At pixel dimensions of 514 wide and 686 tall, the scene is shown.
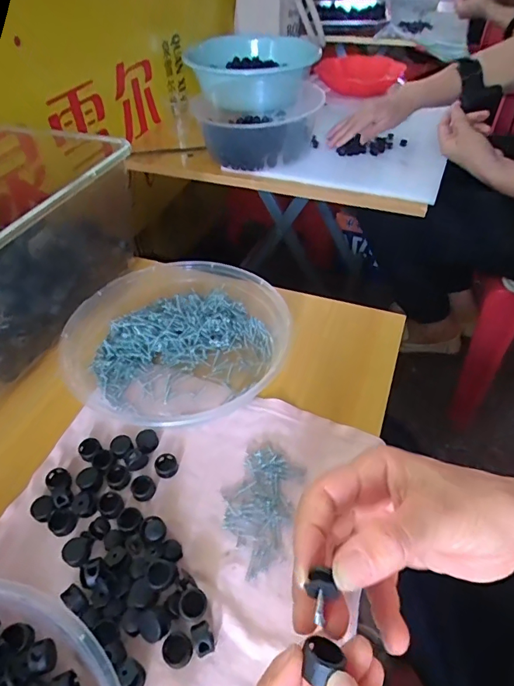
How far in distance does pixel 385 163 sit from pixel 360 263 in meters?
0.506

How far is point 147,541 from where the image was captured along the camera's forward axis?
299 millimetres

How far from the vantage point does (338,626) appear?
0.644 feet

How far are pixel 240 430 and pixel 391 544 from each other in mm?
195

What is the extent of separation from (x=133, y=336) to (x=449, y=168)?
23.58 inches

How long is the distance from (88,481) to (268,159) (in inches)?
24.89

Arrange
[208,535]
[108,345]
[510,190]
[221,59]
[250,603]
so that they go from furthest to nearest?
[221,59] > [510,190] > [108,345] > [208,535] > [250,603]

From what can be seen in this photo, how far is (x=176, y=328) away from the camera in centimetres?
42.7

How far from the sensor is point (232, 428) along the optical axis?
372 millimetres

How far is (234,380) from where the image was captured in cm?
40.6

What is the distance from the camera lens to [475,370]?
2.840 ft

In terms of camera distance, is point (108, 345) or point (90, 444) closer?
point (90, 444)

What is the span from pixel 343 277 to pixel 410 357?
0.285 meters

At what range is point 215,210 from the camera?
4.109ft

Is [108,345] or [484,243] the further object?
[484,243]

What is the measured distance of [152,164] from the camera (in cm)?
86.1

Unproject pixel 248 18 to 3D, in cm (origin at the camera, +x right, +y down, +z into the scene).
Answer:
(-2.3, -88.6, 121.5)

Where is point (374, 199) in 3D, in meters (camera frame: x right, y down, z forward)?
(0.188, -0.230, 0.714)

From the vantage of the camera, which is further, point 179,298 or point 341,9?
point 341,9

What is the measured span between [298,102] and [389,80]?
0.809 feet

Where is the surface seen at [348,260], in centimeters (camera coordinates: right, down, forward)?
(26.1, -23.2, 125.9)

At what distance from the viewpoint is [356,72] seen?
3.592 feet

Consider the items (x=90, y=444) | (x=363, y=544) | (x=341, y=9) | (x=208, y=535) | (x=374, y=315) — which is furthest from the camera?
(x=341, y=9)
